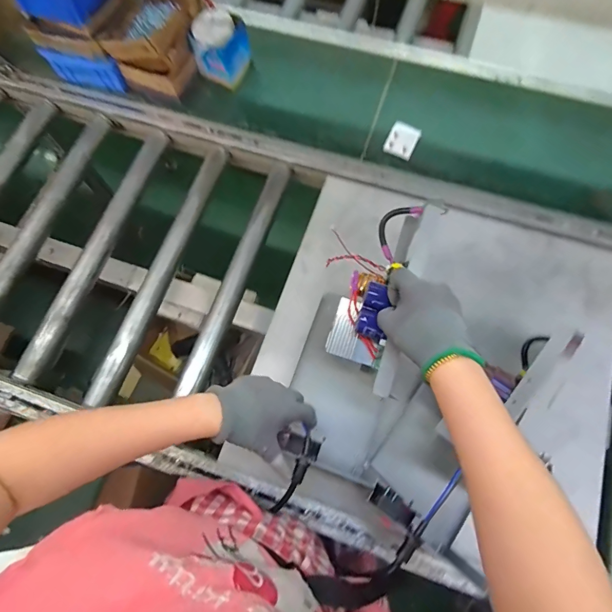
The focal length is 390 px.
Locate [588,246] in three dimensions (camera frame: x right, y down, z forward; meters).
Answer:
(0.545, -0.116, 0.753)

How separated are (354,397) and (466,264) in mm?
318

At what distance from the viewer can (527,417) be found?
2.074 feet

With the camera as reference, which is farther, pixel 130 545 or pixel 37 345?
pixel 37 345

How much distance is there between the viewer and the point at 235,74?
0.854 m

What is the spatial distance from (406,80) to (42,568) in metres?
0.980

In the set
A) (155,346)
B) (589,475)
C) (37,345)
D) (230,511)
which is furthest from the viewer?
(155,346)

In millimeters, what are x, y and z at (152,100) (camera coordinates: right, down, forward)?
(-350, -469, 889)

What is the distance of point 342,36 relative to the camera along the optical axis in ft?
3.175

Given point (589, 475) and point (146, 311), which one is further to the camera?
point (146, 311)

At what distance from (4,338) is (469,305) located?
1.381m

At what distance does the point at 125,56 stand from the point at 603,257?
1025mm

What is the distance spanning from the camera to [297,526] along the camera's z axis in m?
0.485

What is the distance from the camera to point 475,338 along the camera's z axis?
66.3cm

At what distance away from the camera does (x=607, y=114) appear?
2.636ft

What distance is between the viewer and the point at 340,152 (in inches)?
33.44

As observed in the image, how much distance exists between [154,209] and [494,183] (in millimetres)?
1401

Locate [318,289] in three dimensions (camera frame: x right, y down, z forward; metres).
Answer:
(0.022, -0.030, 0.702)

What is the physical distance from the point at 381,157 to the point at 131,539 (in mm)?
789

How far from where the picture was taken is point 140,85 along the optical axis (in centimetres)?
85.9

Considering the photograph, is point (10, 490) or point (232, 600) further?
point (10, 490)

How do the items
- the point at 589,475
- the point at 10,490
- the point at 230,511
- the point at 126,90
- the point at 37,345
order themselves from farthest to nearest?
the point at 126,90 → the point at 37,345 → the point at 589,475 → the point at 230,511 → the point at 10,490

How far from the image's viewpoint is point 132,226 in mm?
1685
